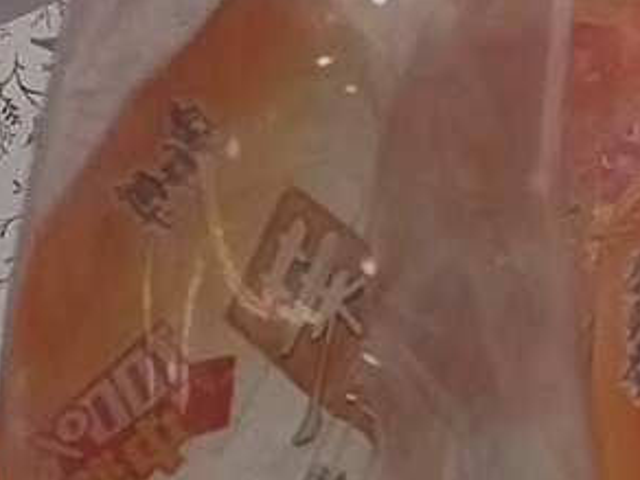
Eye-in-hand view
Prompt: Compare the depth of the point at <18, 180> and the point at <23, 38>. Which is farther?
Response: The point at <23, 38> is further away.

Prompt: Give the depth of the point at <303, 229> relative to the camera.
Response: I'd say 9.3 in.

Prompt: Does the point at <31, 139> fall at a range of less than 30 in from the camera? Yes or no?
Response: yes

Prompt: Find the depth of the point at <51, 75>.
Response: Roughly 19.5 in from the viewpoint.

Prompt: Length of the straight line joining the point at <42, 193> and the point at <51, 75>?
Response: About 4.3 in apart.

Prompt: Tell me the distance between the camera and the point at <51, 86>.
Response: Approximately 19.2 in.

